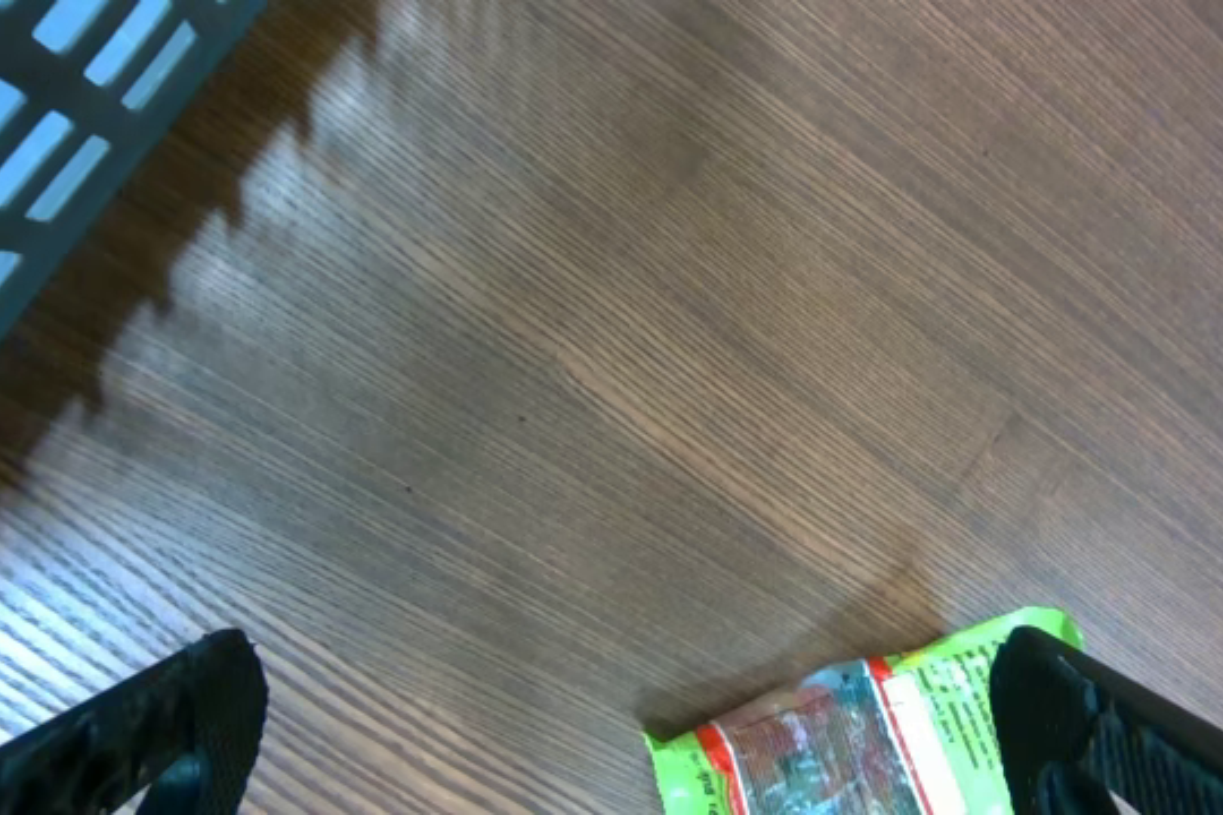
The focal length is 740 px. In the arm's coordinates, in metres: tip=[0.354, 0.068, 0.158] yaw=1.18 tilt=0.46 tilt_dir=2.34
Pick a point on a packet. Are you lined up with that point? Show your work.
Packet: pixel (868, 739)
Spot straight below the gripper: (535, 487)
Error right in the picture ~ 0.121 m
Error up in the picture ~ -0.091 m
Picture right, in the arm's axes = (cos(yaw), sin(yaw)) = (cos(1.18), sin(1.18)) = (0.381, 0.925)
Picture up, in the arm's axes = (-sin(yaw), cos(yaw)) = (-0.925, 0.381)
Move = error right * picture right + error up * picture up = 0.121 * (0.381, 0.925) + (-0.091) * (-0.925, 0.381) = (0.130, 0.077) m
Target = tip + move = (0.354, 0.068) + (0.130, 0.077) = (0.484, 0.145) m
Distance to move = sqrt(0.130**2 + 0.077**2) = 0.151 m
Lined up (within 0.02 m)? 0.151 >= 0.02, so no
